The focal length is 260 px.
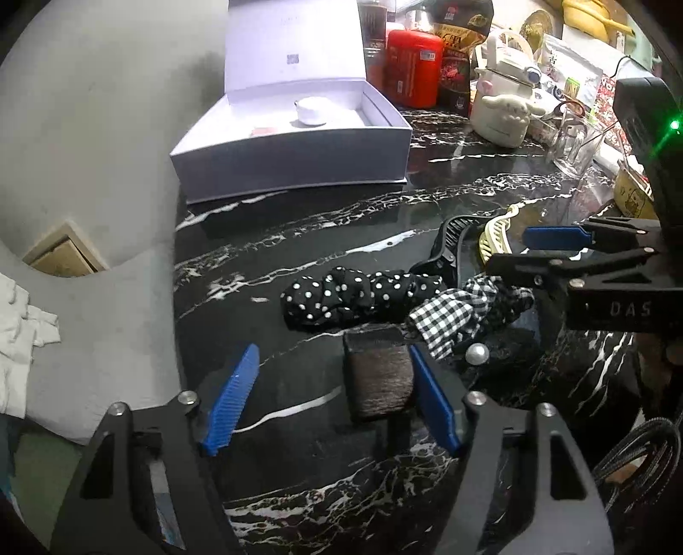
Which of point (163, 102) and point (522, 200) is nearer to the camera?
point (522, 200)

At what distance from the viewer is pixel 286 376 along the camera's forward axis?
0.136 meters

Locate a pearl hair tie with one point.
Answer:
(477, 354)

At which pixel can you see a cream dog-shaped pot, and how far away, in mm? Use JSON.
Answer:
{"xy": [504, 111], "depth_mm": 250}

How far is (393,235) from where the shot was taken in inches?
7.78

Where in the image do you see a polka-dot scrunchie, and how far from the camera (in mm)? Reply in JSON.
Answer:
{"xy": [359, 297], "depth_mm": 140}

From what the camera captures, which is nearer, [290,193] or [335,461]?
[335,461]

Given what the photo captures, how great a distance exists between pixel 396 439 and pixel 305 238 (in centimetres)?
15.0

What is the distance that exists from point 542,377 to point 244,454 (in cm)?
18.8

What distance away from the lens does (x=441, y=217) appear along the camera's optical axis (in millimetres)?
210

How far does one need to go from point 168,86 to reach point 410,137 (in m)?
0.517

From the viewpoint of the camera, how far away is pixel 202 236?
0.204 meters

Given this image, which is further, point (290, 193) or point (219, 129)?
point (219, 129)

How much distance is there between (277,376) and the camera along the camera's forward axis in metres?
0.136

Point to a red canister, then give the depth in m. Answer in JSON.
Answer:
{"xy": [414, 68], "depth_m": 0.329}

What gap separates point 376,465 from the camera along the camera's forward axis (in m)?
0.105

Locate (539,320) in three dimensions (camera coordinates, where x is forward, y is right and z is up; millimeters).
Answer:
(146, 152, -35)

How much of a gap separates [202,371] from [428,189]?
24.2 centimetres

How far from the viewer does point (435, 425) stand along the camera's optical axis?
0.232 ft

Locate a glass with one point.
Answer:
(576, 141)

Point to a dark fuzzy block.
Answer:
(378, 376)

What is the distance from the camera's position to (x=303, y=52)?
30.0 cm

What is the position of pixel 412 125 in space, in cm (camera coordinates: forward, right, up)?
(33.9, 12.0, 22.4)
